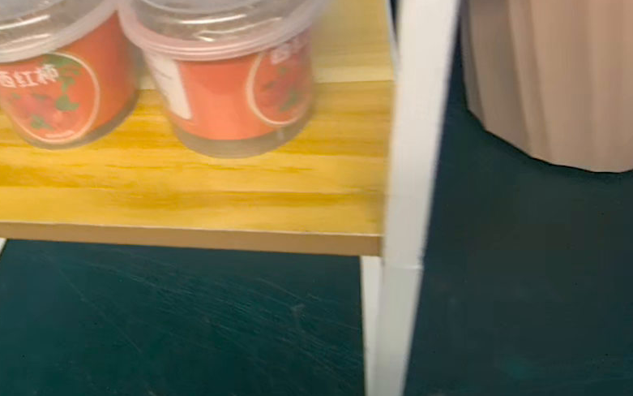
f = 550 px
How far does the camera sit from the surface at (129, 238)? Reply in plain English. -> The camera sees the surface at (129, 238) at a depth of 0.212 metres.
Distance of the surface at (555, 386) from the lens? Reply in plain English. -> From the lens, the surface at (555, 386) is about 0.352 metres away.
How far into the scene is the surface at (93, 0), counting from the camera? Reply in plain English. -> The image puts the surface at (93, 0) at a depth of 0.203 metres.
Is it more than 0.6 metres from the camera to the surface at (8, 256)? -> no
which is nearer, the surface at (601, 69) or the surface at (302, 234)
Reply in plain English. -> Comparing the surface at (601, 69) with the surface at (302, 234), the nearer to the camera is the surface at (302, 234).
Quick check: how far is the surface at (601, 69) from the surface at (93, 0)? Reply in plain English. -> The surface at (93, 0) lies at a distance from the surface at (601, 69) of about 0.286 metres.
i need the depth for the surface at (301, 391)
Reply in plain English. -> The surface at (301, 391) appears at a camera distance of 0.339 metres.
